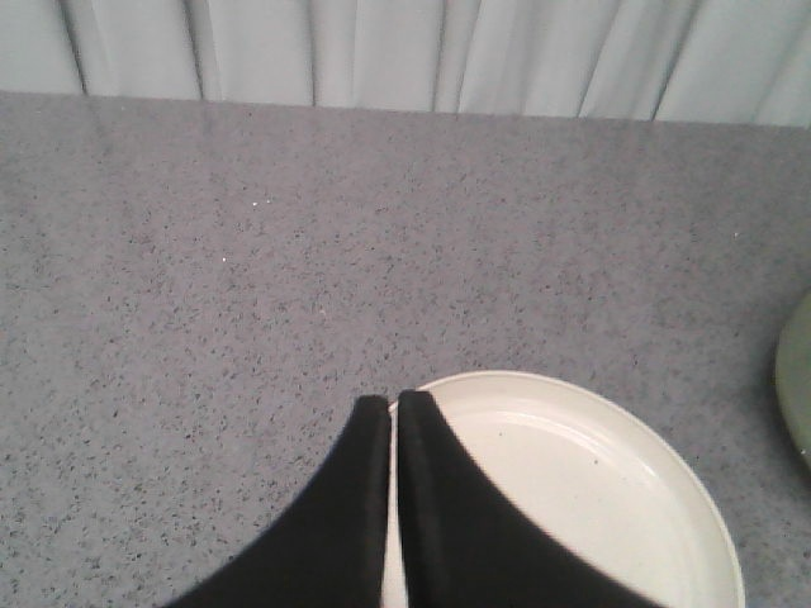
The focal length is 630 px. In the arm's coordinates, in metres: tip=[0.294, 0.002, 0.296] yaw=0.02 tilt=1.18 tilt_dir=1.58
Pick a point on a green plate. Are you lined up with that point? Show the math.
Green plate: at (790, 398)
Going straight down, the gripper lands at: (382, 548)
Gap right in the image: about 0.237 m
Gap up in the image: about 0.143 m
Image right, in the arm's axes = (cos(yaw), sin(yaw)) = (cos(0.02), sin(0.02)) = (1.000, 0.020)
Image up, in the arm's axes = (-sin(yaw), cos(yaw)) = (-0.020, 1.000)
Move = gap right * image right + gap up * image up = 0.237 * (1.000, 0.020) + 0.143 * (-0.020, 1.000) = (0.234, 0.148) m
New position = tip + move = (0.294, 0.002) + (0.234, 0.148) = (0.528, 0.150) m
Length of the move = sqrt(0.234^2 + 0.148^2) = 0.277 m
Lined up (within 0.02 m)? 0.277 >= 0.02, so no
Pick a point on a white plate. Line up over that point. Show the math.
White plate: at (592, 475)
Going straight down, the gripper lands at: (382, 548)
Gap right in the image: about 0.122 m
Gap up in the image: about 0.109 m
Image right, in the arm's axes = (cos(yaw), sin(yaw)) = (cos(0.02), sin(0.02)) = (1.000, 0.020)
Image up, in the arm's axes = (-sin(yaw), cos(yaw)) = (-0.020, 1.000)
Move = gap right * image right + gap up * image up = 0.122 * (1.000, 0.020) + 0.109 * (-0.020, 1.000) = (0.120, 0.111) m
New position = tip + move = (0.294, 0.002) + (0.120, 0.111) = (0.414, 0.113) m
Length of the move = sqrt(0.120^2 + 0.111^2) = 0.163 m
Lined up before the move (within 0.02 m)? 0.163 >= 0.02, so no
